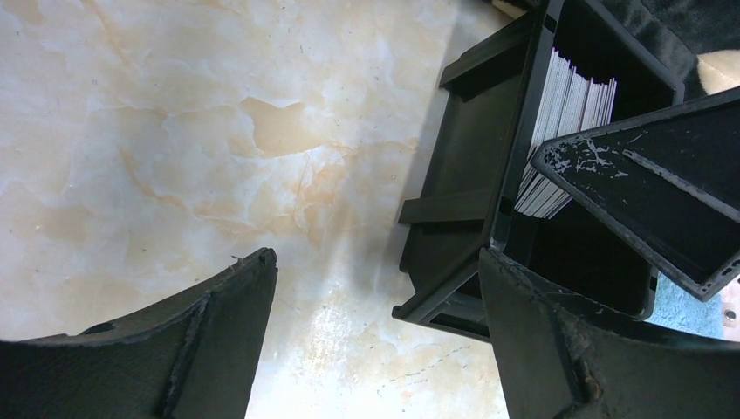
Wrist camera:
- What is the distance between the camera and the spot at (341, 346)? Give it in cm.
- approximately 19.8 centimeters
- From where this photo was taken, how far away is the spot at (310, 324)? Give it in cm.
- approximately 19.1 centimeters
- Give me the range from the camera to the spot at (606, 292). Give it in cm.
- approximately 21.0 centimeters
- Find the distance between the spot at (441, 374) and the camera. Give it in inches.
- approximately 8.9 inches
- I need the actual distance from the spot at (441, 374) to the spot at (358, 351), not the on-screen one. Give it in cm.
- approximately 5.9 centimeters
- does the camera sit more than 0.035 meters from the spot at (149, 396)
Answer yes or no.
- yes
